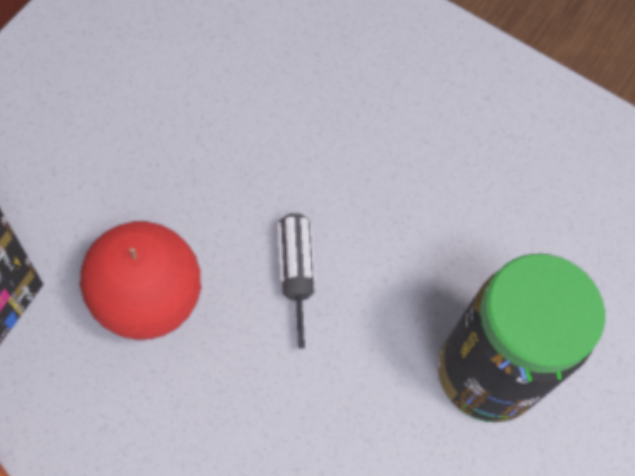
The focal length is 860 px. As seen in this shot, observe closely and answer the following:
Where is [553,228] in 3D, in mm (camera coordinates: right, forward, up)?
(159, 585, 6)

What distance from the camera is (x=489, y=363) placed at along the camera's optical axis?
17.49 inches

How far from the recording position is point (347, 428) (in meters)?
0.51

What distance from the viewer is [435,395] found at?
0.53m

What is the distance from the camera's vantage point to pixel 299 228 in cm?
54.8

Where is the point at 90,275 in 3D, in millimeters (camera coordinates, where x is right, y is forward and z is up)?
(-128, 486, -21)

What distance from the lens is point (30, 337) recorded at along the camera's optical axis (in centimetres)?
52.5

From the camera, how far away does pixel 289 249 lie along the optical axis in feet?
1.77

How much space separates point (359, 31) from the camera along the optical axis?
644 millimetres

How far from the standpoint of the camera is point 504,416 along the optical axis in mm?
502

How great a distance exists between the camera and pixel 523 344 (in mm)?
424
